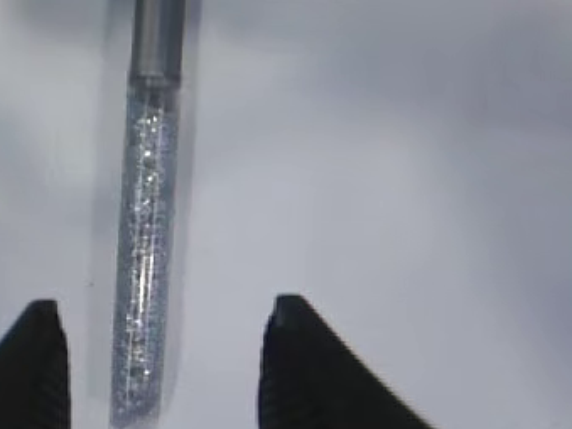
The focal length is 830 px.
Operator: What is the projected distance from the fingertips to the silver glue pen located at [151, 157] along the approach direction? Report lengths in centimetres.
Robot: 9.4
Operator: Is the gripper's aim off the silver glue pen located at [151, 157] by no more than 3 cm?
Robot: yes
